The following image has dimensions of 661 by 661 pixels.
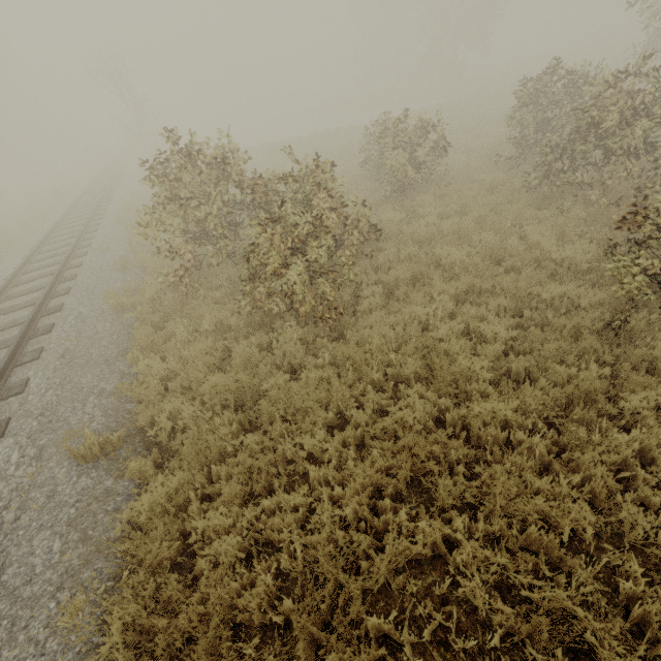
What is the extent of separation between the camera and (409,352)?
5438 millimetres

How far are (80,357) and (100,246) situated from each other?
273 inches

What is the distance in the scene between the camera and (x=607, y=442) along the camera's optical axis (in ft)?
12.7

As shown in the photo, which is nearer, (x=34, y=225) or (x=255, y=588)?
(x=255, y=588)

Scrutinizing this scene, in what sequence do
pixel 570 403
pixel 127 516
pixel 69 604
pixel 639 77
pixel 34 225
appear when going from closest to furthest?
pixel 69 604
pixel 127 516
pixel 570 403
pixel 639 77
pixel 34 225

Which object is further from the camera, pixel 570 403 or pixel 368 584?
pixel 570 403

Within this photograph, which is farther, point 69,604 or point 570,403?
point 570,403

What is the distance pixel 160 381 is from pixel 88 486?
2098mm

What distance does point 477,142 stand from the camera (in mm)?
14484

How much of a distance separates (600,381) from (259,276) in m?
5.29

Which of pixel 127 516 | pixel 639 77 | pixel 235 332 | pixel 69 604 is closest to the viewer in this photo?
pixel 69 604

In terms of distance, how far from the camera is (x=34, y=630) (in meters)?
3.12

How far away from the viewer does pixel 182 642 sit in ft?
9.62

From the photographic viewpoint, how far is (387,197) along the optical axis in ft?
37.9

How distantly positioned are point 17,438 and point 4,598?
7.84 feet

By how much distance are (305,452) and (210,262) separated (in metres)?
5.25

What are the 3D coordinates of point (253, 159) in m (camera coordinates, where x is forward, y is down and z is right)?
(22.52, -11.64, -5.24)

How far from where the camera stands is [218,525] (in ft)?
12.5

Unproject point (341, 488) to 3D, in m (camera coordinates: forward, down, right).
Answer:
(3.92, 1.87, 0.13)

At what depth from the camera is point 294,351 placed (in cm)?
579
